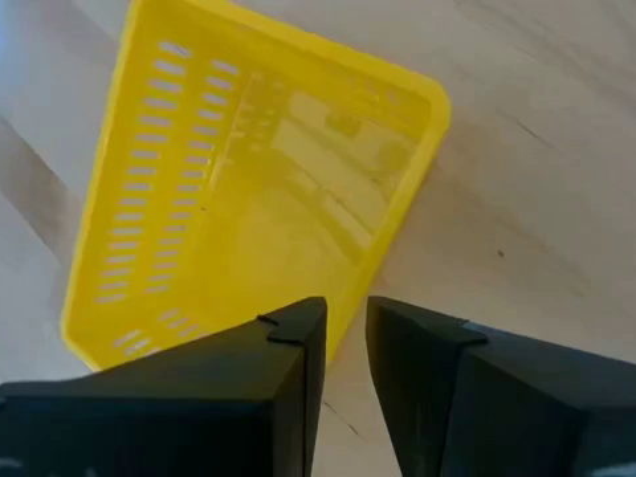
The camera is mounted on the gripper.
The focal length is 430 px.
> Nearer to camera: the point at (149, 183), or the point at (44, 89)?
point at (149, 183)
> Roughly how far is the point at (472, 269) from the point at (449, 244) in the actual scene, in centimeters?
1.3
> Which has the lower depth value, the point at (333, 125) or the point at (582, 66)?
point at (582, 66)
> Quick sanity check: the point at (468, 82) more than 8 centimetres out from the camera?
yes
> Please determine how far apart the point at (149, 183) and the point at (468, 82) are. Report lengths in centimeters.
13.6
